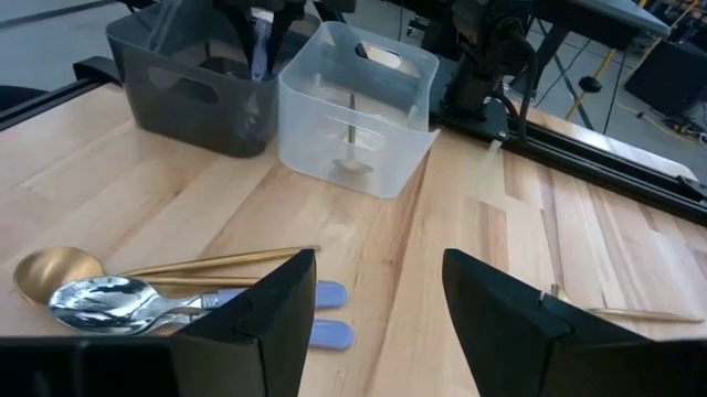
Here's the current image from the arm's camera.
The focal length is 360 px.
From the camera's view, which side of the gripper is the gold spoon seen at (61, 270) not on, left or right?
Right
Which side, right or left, should the arm veer to deliberately nudge the containers seen at (210, 115)?
Left
